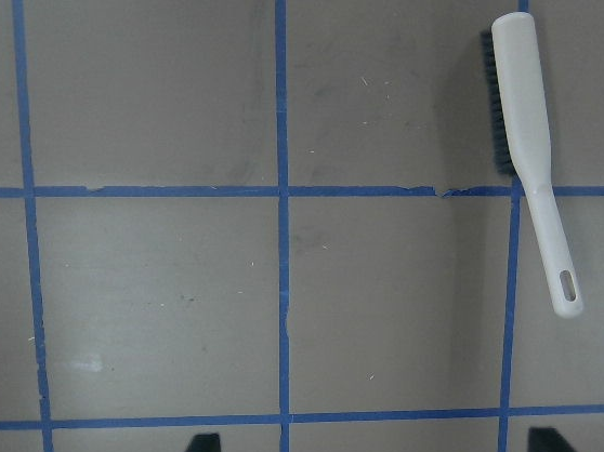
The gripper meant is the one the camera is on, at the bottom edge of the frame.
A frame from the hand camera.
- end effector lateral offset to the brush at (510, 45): 0.143 meters right
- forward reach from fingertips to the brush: 0.314 meters
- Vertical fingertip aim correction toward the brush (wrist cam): up
